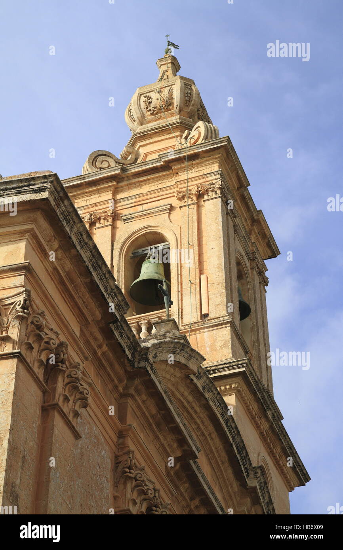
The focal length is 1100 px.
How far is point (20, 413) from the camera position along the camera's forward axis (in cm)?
1072

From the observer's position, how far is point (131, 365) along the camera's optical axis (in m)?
13.9

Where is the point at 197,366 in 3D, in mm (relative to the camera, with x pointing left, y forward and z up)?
(-410, 17078, -1426)

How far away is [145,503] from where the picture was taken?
45.6 feet

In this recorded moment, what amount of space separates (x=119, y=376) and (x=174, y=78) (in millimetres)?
16114

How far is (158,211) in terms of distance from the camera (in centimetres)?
2500

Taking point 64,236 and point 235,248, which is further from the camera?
point 235,248

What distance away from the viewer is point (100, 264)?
43.1ft

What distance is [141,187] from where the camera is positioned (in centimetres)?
2559

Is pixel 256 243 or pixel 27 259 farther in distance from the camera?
pixel 256 243

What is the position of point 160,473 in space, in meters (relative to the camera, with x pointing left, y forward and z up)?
(0.15, 15.01, -2.72)

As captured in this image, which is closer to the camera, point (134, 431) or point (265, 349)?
point (134, 431)

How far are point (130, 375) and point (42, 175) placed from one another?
10.7 ft

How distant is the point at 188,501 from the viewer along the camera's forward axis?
52.1 feet

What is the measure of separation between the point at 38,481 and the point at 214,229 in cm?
1361

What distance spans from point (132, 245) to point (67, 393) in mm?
13193

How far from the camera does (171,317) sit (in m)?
21.8

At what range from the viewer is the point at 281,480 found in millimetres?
23375

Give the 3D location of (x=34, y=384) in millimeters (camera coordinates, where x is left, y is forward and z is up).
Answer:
(1404, 11266, -1120)

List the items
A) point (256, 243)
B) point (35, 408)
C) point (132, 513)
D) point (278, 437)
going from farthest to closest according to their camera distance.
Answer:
point (256, 243)
point (278, 437)
point (132, 513)
point (35, 408)

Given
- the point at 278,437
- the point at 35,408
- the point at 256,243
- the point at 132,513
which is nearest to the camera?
the point at 35,408

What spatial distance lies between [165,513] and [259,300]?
12.4 meters
